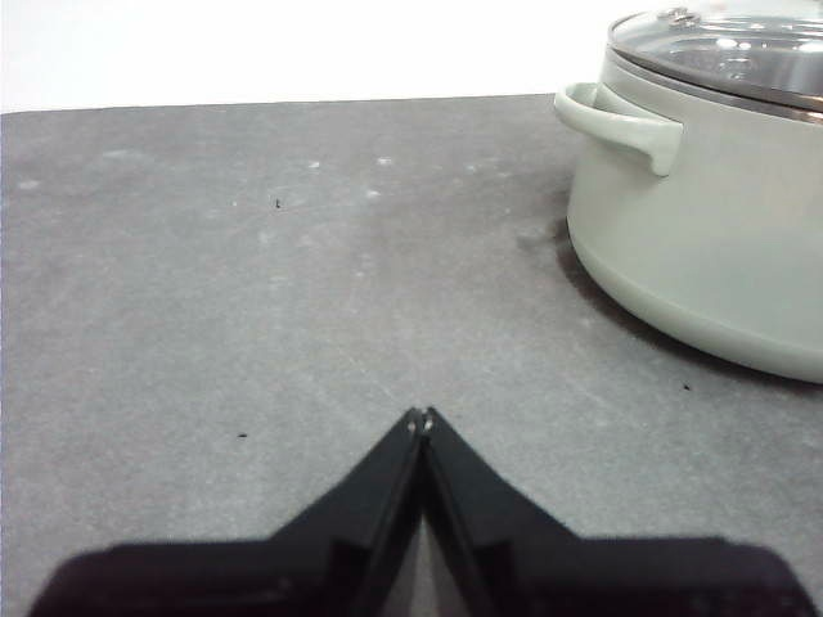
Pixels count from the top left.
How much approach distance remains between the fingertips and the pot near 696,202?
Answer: Approximately 5.9 inches.
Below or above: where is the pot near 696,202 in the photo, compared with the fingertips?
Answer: Above.
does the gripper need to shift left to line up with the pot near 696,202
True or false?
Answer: false
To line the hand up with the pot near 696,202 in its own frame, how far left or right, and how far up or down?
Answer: 4.9 inches to the right, then 1.0 inches up.
